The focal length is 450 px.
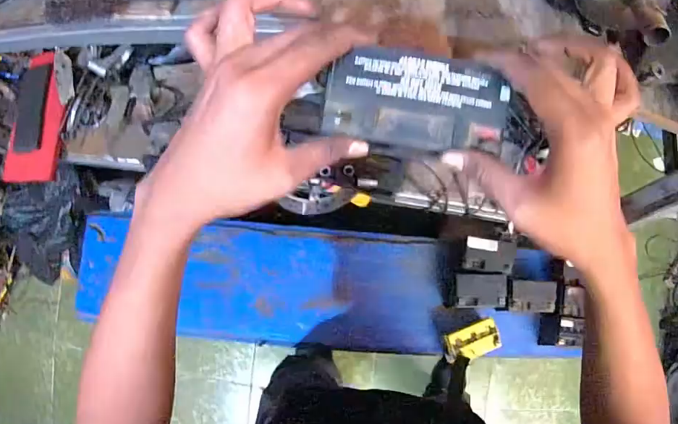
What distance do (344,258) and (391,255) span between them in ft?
0.342

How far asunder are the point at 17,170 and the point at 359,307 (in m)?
0.958

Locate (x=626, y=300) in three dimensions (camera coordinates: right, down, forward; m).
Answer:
(0.200, 0.058, 0.260)

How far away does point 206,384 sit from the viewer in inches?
53.44

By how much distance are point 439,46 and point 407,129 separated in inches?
7.73

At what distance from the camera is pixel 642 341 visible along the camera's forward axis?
0.272 m

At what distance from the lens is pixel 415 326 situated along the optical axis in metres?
0.938

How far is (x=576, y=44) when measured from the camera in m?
0.246

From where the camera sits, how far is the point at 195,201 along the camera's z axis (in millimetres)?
258

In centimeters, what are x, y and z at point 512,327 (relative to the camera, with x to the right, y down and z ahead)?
(37.8, 24.8, 89.8)

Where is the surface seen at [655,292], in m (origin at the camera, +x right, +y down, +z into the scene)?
(1.292, 0.302, 1.469)

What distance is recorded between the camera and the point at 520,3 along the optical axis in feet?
1.470

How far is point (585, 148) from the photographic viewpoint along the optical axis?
220 mm

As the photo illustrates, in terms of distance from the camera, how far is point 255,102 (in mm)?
229

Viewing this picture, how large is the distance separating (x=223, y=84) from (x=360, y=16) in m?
0.254

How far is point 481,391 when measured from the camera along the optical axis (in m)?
1.402
